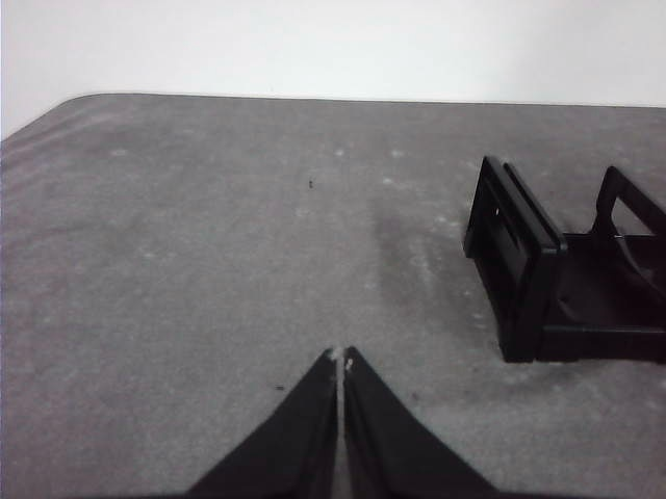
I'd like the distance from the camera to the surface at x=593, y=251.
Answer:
Depth: 35.5 cm.
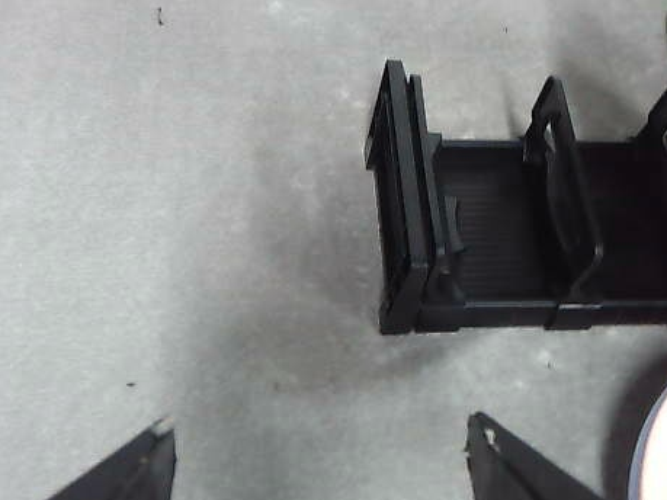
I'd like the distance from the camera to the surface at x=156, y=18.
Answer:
Depth: 44.7 cm.
